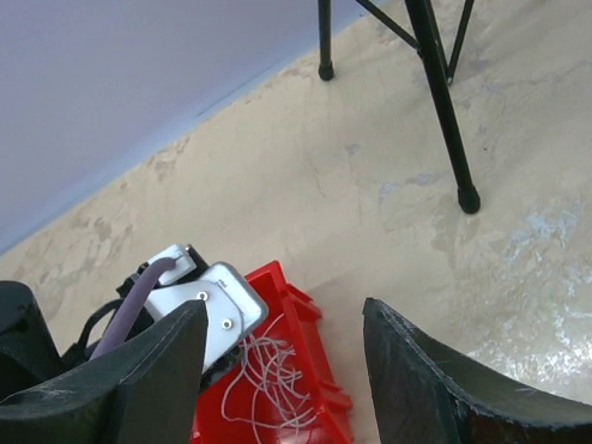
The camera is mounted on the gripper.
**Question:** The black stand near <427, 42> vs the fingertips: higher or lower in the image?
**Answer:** Higher.

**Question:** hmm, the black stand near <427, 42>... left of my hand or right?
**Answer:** Right.

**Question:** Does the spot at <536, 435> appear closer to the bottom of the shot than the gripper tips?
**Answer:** Yes.

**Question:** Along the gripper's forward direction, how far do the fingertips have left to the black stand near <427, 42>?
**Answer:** 25.2 cm.

